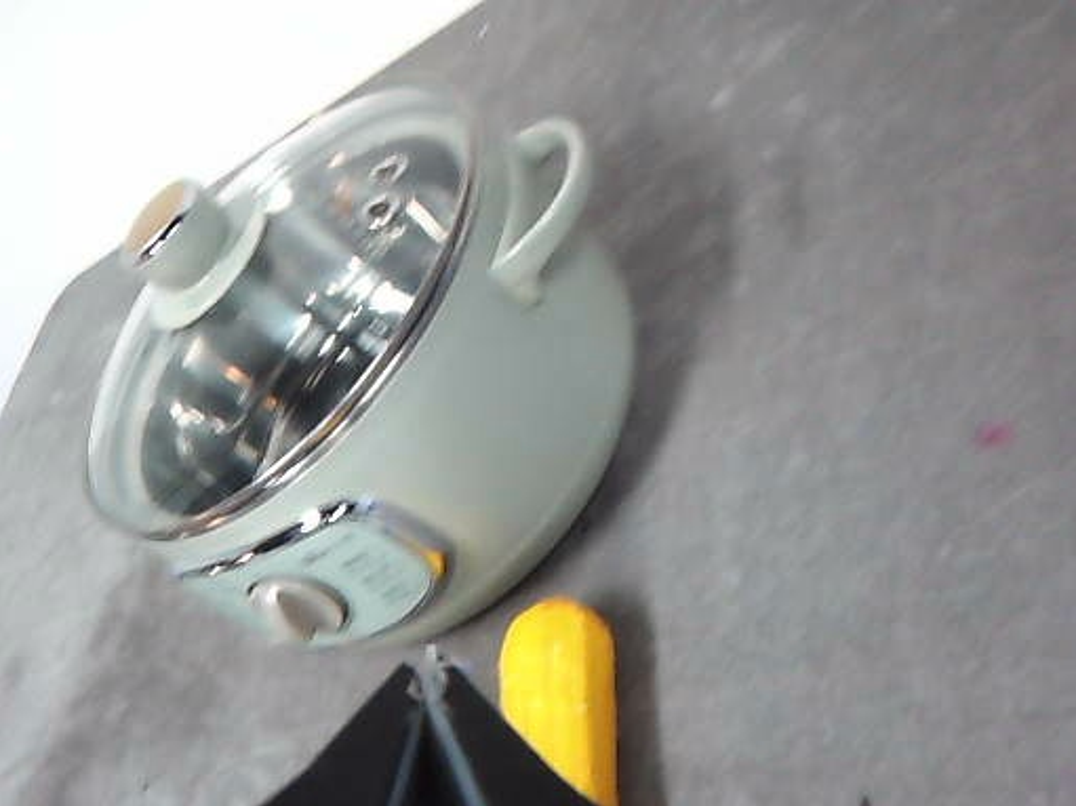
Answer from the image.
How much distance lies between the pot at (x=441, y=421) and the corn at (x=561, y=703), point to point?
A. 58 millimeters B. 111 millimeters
B
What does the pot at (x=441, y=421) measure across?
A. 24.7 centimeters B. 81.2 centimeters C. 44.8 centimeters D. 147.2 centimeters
A
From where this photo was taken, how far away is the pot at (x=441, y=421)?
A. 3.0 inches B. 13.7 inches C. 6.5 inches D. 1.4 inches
B
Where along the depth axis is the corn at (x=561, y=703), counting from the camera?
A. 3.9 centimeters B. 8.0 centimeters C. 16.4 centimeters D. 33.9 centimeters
D
